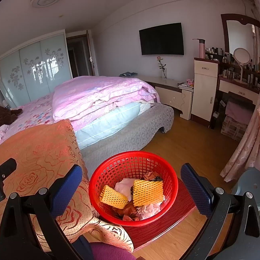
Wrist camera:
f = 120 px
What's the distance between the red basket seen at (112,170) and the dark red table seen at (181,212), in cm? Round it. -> 27
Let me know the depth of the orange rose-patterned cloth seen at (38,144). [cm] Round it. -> 34
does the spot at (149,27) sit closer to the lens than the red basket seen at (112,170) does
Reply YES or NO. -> NO
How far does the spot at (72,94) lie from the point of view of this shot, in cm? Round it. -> 86
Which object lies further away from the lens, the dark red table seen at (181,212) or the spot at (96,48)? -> spot at (96,48)
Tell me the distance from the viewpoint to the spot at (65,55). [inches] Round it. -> 108
